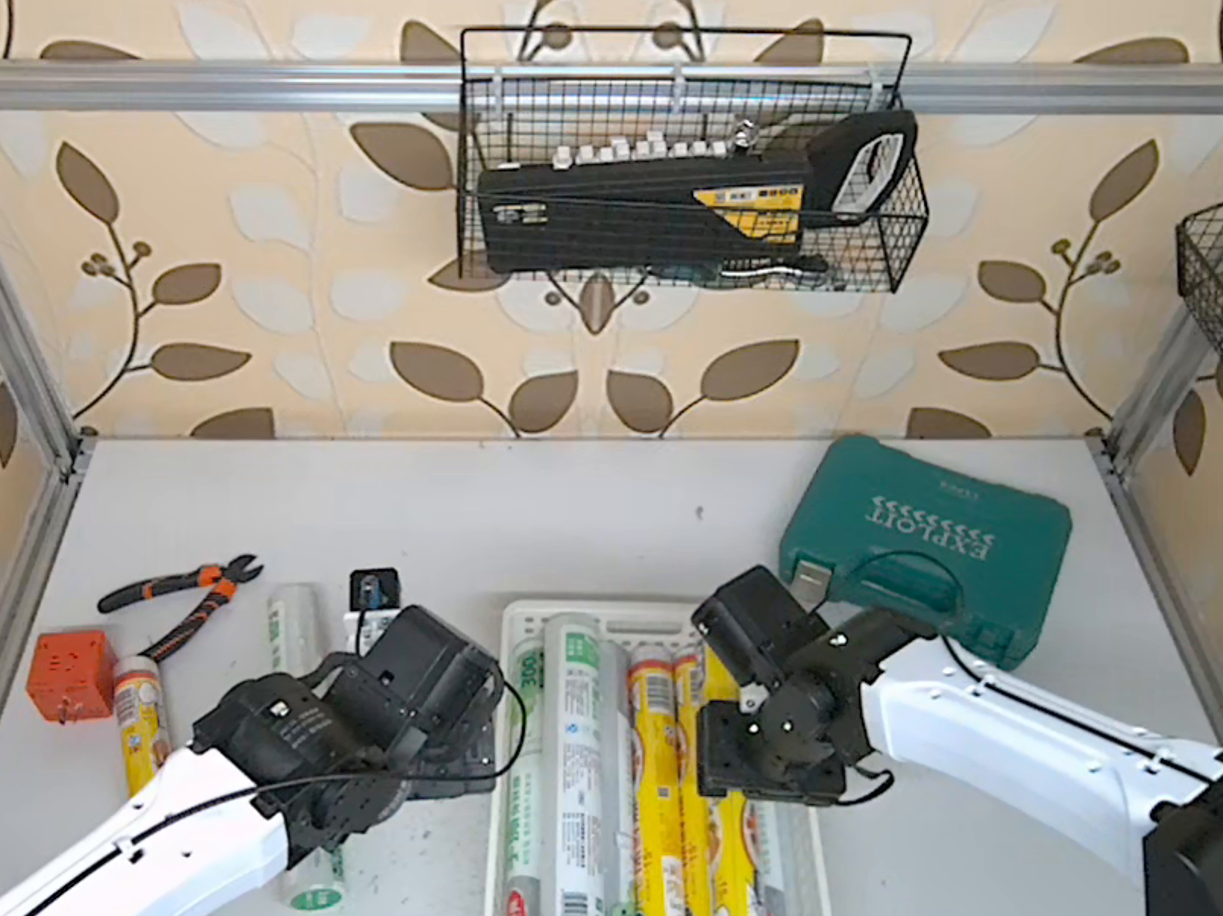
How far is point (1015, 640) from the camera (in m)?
1.009
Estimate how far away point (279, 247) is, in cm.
107.2
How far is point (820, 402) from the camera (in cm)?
122.2
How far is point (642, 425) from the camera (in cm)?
126.3
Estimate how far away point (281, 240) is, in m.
1.067
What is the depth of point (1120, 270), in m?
1.093
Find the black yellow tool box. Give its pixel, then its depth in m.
(757, 191), 0.823 m
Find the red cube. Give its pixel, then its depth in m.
(72, 675), 0.982 m
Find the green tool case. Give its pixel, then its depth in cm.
(877, 527), 109.1 cm
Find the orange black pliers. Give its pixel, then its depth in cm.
(222, 580), 109.5 cm
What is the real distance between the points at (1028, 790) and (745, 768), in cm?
26.7
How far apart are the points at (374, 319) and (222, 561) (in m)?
0.291
